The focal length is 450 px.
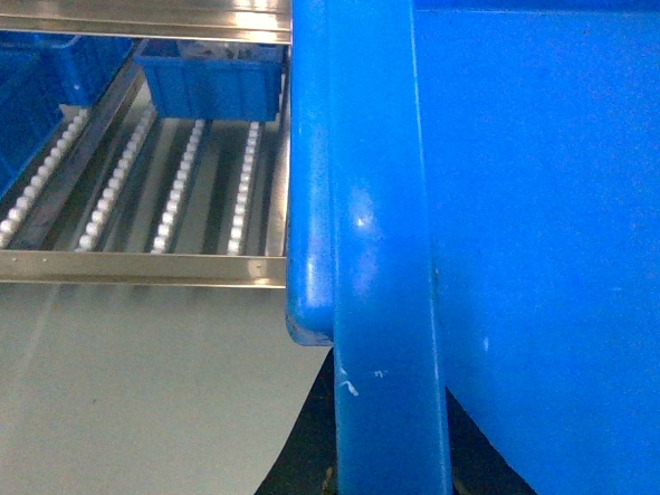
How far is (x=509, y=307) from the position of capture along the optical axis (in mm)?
215

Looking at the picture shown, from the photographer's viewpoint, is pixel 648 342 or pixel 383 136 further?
pixel 648 342

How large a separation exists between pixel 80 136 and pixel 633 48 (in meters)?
1.128

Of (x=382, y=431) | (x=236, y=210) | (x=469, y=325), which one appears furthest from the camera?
(x=236, y=210)

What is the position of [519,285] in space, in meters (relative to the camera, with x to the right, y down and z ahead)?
(0.093, 0.019, 0.220)

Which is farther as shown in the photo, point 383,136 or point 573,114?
point 573,114

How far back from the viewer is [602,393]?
0.676 ft

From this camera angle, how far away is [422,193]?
0.070 meters

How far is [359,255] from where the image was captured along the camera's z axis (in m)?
0.068

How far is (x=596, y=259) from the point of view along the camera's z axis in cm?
22.7

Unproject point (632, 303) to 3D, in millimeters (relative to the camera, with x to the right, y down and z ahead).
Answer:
(150, 28, 220)

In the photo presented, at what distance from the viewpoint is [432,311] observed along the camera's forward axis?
2.56 inches

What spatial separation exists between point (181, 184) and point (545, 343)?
94.0 cm

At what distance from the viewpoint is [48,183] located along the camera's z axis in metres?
0.978

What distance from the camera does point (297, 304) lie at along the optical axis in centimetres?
7.0

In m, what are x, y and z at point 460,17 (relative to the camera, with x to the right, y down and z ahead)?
(0.078, -0.137, 0.272)

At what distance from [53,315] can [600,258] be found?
1.422m

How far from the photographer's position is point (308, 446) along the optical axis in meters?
0.068

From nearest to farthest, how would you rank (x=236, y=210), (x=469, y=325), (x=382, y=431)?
1. (x=382, y=431)
2. (x=469, y=325)
3. (x=236, y=210)

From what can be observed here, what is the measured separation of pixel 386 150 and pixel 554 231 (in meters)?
0.192

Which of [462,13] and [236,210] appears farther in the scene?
[236,210]

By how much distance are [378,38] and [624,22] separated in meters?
0.280

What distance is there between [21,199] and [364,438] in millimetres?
1092
